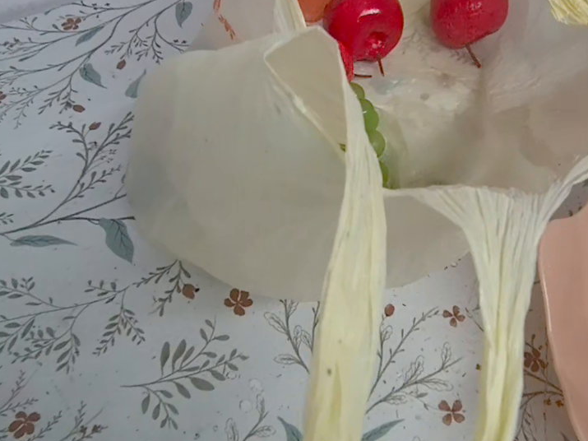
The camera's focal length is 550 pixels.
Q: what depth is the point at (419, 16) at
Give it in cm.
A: 43.6 centimetres.
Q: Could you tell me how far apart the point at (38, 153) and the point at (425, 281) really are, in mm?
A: 276 millimetres.
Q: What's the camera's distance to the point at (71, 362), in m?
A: 0.315 metres.
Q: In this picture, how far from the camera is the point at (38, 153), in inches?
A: 15.8 inches.
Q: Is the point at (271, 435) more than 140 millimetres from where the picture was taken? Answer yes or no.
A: Yes.
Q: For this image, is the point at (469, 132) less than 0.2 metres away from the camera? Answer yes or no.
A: No.
